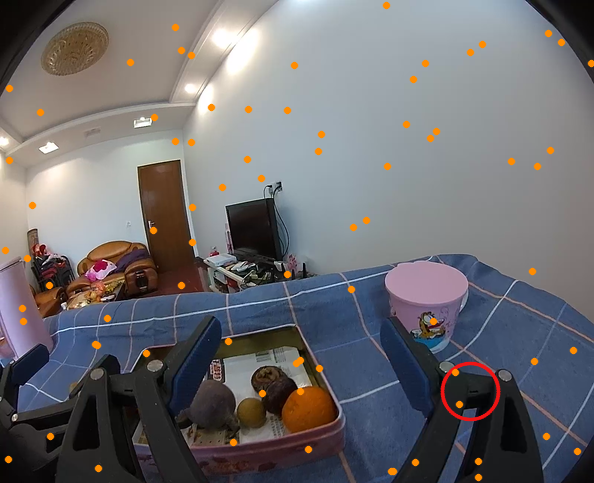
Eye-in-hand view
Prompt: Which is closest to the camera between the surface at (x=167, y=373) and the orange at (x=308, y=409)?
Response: The surface at (x=167, y=373)

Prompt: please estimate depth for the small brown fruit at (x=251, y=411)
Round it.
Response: ~16 cm

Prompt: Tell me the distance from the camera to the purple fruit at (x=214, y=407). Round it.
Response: ~15 cm

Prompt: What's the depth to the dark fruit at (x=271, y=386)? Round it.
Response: ~17 cm

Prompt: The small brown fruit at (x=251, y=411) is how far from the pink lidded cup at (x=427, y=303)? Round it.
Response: ~19 cm

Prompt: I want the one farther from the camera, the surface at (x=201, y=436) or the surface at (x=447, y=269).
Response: The surface at (x=447, y=269)

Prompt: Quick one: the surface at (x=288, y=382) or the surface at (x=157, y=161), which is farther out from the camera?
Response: The surface at (x=157, y=161)

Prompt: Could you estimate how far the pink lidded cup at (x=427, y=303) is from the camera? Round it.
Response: ~20 cm

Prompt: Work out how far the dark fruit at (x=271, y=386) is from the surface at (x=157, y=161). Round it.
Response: ~472 cm

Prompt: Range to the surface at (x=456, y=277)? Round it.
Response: ~22 cm

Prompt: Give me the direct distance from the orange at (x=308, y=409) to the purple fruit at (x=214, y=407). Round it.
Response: ~8 cm

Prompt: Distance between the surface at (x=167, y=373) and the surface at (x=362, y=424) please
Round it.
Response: ~17 cm

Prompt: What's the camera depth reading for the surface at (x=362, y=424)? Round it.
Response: ~15 cm

